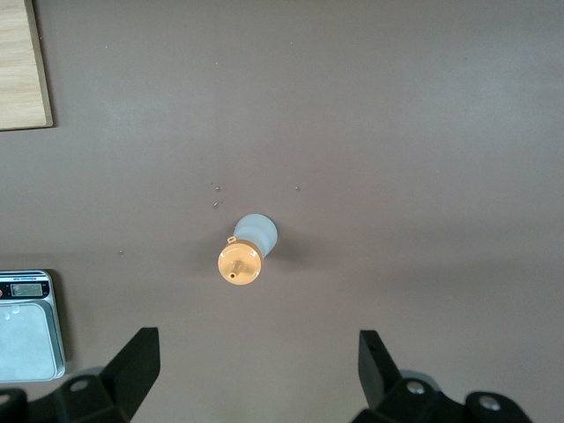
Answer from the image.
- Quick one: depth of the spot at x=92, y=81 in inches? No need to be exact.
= 21
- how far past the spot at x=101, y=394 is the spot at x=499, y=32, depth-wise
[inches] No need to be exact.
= 15
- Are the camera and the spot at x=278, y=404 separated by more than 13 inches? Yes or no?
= Yes.
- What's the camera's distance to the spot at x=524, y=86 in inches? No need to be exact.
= 20
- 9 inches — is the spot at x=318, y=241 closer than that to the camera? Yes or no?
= No.
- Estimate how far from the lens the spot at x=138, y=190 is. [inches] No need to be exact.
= 22
